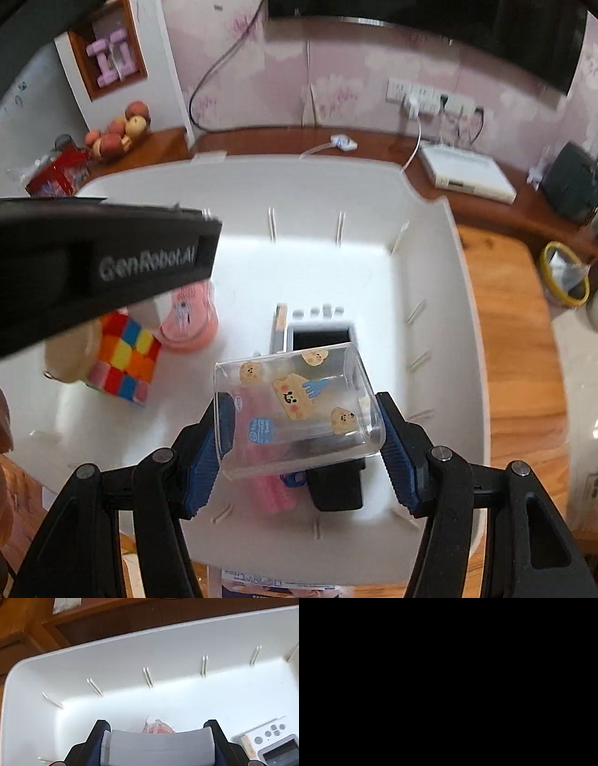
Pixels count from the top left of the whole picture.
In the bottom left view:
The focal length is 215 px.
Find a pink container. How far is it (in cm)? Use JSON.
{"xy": [159, 728], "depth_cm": 19.3}
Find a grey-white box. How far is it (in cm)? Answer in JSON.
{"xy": [157, 755], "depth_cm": 9.0}
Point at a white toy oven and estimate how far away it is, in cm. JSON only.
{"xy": [277, 747], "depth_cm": 16.1}
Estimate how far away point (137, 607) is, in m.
0.764
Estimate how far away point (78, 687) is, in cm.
21.6
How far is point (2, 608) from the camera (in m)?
0.664
